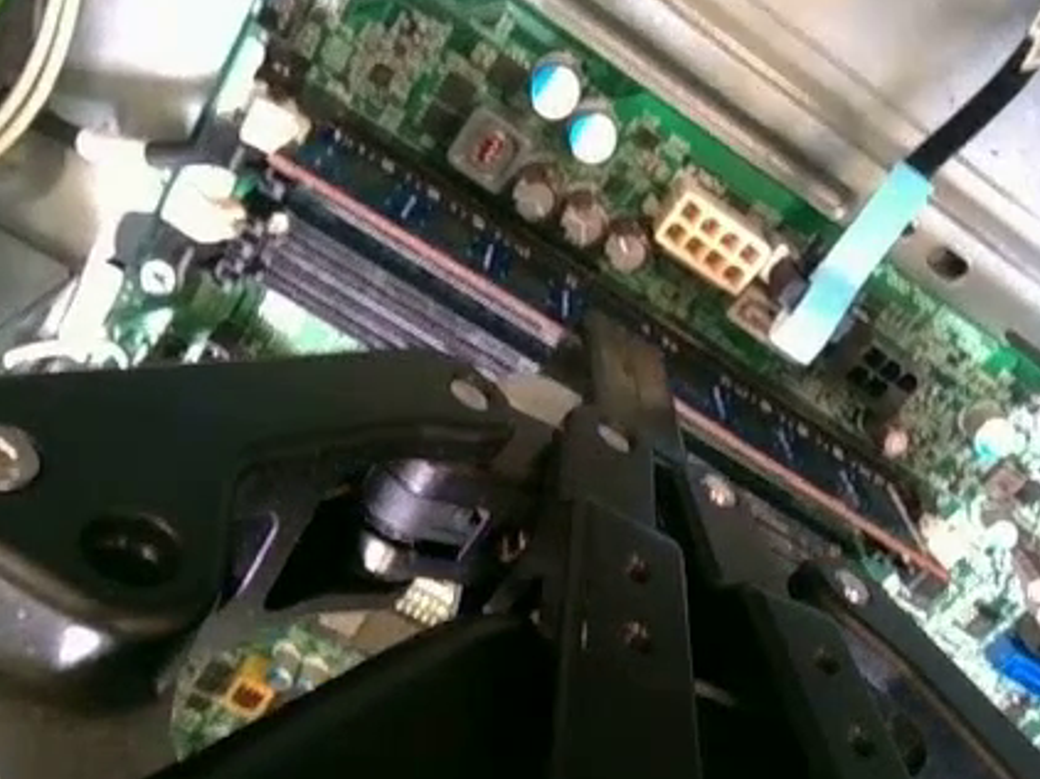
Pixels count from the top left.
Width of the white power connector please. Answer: I'd say 1.3 cm.
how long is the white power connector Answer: Maybe 2.1 cm.
